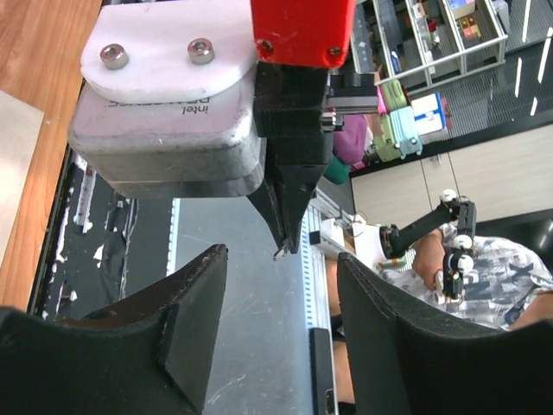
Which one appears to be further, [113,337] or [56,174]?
[56,174]

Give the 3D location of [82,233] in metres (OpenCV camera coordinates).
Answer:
(-0.179, 0.020, 0.300)

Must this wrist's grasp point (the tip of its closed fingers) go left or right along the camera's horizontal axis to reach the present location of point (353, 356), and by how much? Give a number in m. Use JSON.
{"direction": "right", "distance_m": 0.022}

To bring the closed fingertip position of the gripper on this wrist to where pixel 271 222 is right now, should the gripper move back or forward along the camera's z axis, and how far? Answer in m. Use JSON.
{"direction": "forward", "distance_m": 0.049}

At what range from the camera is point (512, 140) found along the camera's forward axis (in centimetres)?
310.6

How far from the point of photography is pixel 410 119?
3.51 m

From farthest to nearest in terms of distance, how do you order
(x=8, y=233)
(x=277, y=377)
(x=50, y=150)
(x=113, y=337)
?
(x=277, y=377) → (x=50, y=150) → (x=8, y=233) → (x=113, y=337)

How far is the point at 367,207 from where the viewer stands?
12.028 ft

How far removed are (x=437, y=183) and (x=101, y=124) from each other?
367.0 cm

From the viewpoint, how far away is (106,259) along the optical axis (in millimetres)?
314

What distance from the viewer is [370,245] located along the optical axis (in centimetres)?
98.8

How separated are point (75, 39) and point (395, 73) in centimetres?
383.2

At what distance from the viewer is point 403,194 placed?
350.6cm

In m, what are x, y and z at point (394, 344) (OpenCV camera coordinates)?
(0.021, 0.025, 0.063)

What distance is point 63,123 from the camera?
1.001ft

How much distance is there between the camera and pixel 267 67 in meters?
0.07

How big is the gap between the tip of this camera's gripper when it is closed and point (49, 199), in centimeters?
23.8

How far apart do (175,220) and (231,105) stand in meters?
0.35

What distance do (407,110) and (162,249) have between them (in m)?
3.66

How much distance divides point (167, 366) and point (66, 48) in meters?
0.37

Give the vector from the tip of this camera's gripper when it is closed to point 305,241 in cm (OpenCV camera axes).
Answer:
(5.2, 4.8, 58.0)

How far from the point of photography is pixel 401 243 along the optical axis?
37.34 inches

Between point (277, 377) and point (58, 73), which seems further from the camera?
point (277, 377)

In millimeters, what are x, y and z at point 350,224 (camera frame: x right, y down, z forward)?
(199, 40, 983)

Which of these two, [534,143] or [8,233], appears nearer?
[8,233]

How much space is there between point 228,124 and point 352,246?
37.22 inches

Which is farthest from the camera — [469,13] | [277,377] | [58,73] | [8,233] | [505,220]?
[469,13]
